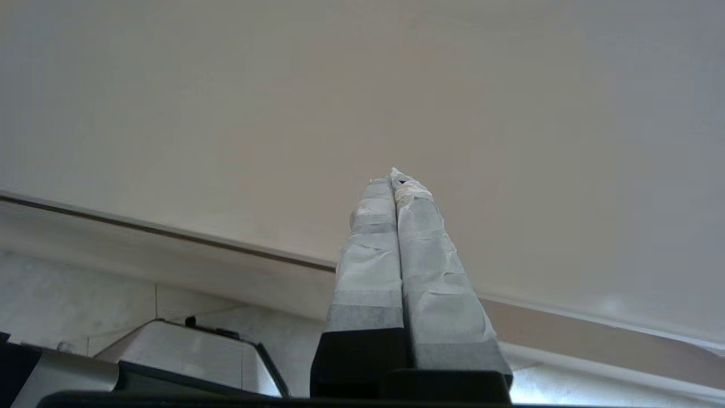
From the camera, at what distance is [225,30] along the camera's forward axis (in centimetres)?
27.2

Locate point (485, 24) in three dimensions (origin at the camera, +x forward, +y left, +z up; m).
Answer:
(0.273, -0.091, 0.136)

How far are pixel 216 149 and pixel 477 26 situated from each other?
0.718ft

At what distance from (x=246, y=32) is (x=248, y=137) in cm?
7.9

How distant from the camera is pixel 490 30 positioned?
273 mm

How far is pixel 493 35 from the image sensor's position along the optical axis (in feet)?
0.90

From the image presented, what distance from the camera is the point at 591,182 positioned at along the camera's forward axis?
10.81 inches

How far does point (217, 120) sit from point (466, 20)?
0.20 m

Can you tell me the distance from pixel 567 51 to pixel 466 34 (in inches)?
3.03

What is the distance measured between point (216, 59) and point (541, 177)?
262 millimetres

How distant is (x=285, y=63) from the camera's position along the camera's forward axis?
0.27m

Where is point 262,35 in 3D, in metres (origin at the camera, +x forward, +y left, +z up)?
(0.271, 0.077, 0.126)

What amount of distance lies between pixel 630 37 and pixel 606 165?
0.10m

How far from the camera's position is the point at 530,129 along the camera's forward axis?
277 millimetres

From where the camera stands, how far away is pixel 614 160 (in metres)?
0.27

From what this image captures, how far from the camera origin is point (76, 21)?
272mm

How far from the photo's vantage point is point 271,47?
0.27m

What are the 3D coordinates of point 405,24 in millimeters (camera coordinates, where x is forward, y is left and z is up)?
(274, -31, 136)
